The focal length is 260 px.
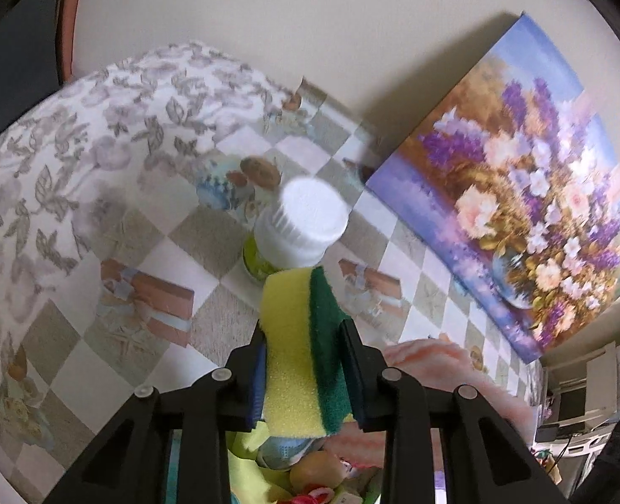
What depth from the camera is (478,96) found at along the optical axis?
23.8 cm

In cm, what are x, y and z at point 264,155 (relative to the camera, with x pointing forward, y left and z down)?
(30.9, 5.7, -12.4)

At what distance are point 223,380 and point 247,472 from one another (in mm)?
127

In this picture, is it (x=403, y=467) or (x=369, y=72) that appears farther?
(x=369, y=72)

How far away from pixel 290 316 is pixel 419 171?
30.9 centimetres

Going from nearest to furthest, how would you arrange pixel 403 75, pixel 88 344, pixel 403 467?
pixel 403 467, pixel 88 344, pixel 403 75

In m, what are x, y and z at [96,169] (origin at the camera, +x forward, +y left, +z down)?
(0.200, 0.231, -0.093)

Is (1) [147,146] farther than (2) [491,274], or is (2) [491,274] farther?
(2) [491,274]

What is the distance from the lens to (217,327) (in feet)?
0.67

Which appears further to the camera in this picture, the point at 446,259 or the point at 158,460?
the point at 446,259

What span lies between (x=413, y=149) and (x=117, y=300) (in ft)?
1.25

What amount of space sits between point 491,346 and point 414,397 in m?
0.46

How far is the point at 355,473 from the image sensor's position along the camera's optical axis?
191 mm

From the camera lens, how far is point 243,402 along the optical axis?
2.60 inches

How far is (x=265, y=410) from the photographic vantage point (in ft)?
0.29

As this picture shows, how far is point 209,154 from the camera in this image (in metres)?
0.27

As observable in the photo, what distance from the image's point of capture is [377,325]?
279 millimetres

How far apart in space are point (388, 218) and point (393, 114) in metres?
0.19

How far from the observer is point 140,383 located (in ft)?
0.51

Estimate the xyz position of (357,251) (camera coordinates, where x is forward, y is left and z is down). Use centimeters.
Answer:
(31.0, -5.7, 0.0)

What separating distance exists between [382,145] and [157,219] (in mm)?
329

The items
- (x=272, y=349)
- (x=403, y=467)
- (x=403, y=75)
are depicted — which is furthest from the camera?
(x=403, y=75)

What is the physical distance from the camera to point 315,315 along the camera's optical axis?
101 millimetres
